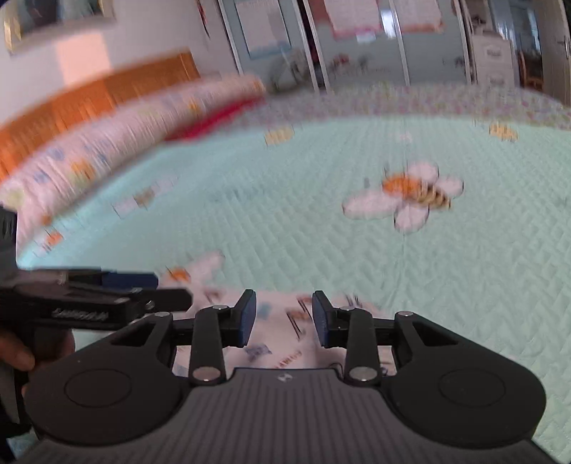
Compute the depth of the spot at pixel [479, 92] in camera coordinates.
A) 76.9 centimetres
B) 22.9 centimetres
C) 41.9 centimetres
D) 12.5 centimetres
A
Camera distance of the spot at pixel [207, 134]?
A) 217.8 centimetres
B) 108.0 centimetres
B
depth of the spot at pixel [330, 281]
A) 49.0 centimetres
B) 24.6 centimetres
B
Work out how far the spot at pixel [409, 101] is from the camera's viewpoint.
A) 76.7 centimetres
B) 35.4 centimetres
A
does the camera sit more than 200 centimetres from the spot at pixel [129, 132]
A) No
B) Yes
A
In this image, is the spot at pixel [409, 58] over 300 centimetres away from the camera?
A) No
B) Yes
A
